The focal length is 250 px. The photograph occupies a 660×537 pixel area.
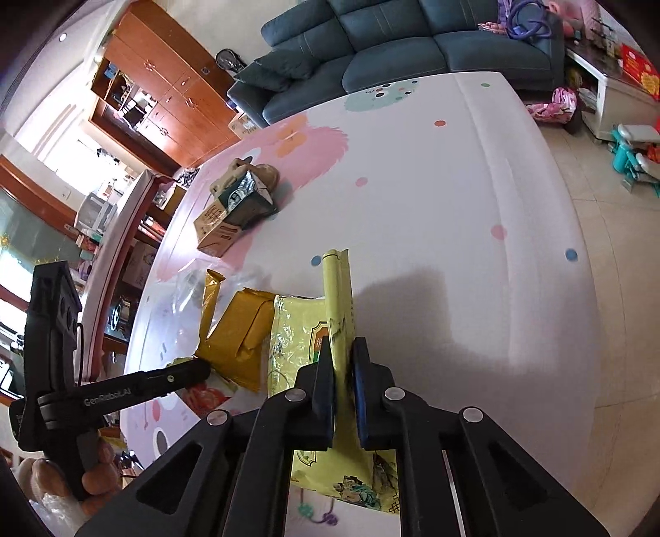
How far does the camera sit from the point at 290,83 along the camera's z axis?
1.297 m

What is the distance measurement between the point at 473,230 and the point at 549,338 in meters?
0.095

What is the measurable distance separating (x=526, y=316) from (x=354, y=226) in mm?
157

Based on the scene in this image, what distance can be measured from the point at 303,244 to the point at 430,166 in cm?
14.3

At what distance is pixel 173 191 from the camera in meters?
1.379

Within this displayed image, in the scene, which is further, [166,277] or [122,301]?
[122,301]

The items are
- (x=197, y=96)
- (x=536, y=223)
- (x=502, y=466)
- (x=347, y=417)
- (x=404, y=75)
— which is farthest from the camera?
(x=197, y=96)

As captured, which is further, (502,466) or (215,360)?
(215,360)

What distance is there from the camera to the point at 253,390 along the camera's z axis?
191mm

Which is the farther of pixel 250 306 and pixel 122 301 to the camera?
pixel 122 301

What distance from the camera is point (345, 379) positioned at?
9.8 cm

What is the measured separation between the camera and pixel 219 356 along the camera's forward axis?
0.189 metres

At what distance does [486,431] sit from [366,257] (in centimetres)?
15.9

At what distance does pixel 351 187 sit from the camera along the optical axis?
24.2 centimetres

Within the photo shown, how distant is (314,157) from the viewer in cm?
29.7

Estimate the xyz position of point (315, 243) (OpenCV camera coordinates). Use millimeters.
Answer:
(-21, -37, 233)

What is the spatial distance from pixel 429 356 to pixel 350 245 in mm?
112

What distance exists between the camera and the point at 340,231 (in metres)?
0.225

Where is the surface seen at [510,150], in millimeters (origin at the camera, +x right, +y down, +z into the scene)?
(161, -125, 173)

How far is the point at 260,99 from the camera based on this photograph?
136.0 centimetres

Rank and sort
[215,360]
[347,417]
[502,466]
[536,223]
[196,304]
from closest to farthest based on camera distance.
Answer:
[502,466] < [347,417] < [536,223] < [215,360] < [196,304]

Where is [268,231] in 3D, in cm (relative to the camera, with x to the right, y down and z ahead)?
(-7.9, -5.8, 27.4)

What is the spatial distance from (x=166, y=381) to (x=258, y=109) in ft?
5.995
